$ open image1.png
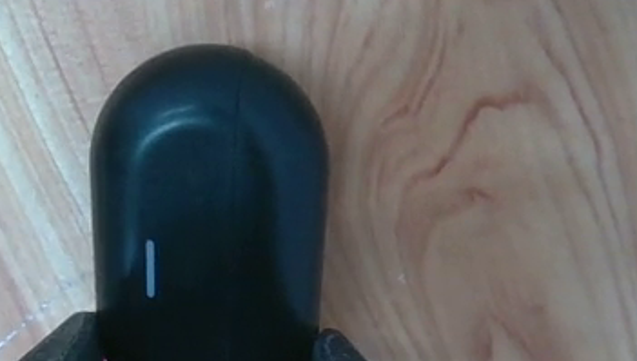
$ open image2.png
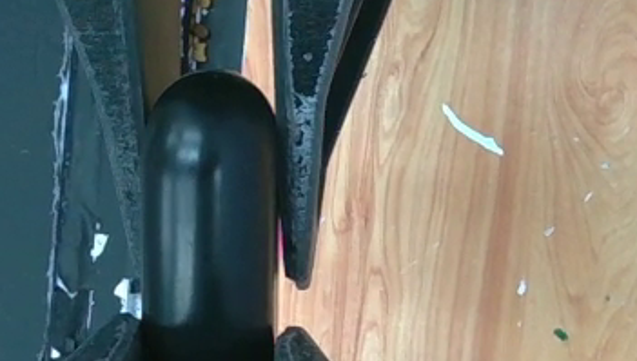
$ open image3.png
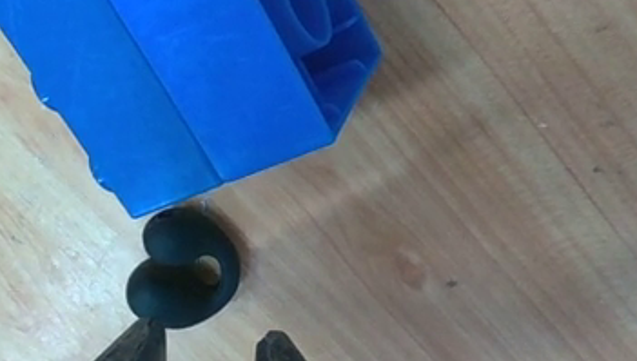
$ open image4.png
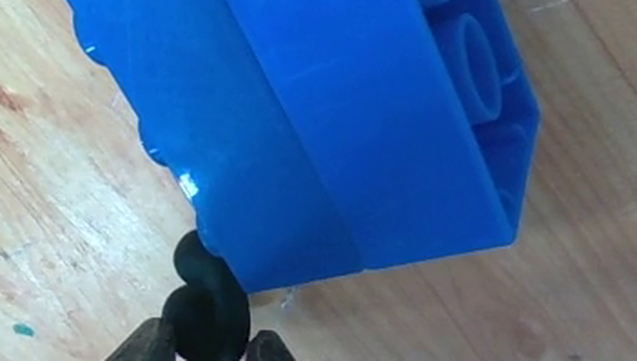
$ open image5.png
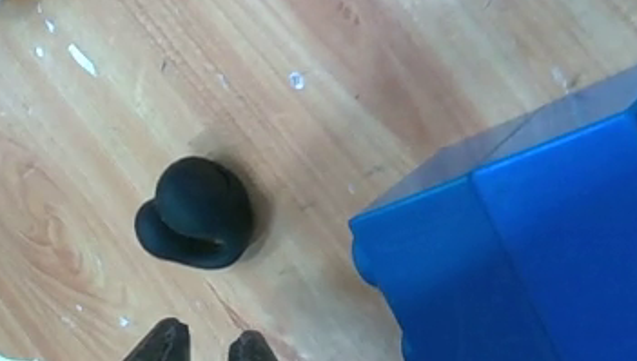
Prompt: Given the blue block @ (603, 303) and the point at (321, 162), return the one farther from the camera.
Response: the point at (321, 162)

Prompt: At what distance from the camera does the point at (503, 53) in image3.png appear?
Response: about 13cm

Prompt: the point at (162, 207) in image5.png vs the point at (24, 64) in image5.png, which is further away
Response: the point at (24, 64) in image5.png

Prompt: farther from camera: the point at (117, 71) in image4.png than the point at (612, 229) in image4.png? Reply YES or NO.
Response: NO

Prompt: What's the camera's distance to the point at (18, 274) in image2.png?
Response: about 40cm

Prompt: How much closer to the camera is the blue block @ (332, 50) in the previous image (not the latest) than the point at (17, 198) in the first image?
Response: 6cm

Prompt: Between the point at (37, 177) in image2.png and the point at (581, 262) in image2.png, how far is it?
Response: about 27cm

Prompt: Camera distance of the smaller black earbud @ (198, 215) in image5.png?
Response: about 15cm

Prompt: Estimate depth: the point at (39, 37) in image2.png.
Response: about 41cm

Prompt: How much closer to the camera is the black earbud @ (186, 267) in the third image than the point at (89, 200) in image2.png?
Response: 24cm

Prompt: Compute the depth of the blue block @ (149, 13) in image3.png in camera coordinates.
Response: about 10cm

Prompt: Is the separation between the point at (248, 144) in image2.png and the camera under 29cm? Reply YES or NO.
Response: YES

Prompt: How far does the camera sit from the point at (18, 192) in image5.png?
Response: about 19cm

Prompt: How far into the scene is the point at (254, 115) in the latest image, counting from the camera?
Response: about 15cm

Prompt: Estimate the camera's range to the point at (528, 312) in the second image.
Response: about 34cm

